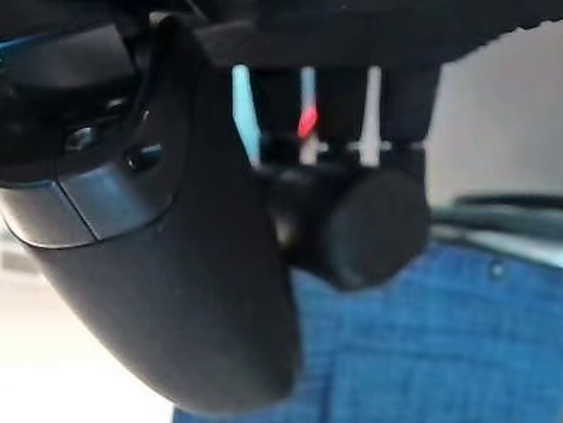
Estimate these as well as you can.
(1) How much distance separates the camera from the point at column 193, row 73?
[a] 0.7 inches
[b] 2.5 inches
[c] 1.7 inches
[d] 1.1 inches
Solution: b
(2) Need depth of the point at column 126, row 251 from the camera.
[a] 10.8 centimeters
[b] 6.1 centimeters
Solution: b
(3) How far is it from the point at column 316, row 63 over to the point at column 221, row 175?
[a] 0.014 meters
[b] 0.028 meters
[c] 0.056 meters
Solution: b
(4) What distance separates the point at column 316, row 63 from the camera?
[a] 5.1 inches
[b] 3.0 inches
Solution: b
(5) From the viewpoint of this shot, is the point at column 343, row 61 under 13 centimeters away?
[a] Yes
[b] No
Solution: a
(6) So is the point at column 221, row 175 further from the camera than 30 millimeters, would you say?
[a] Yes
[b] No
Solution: a
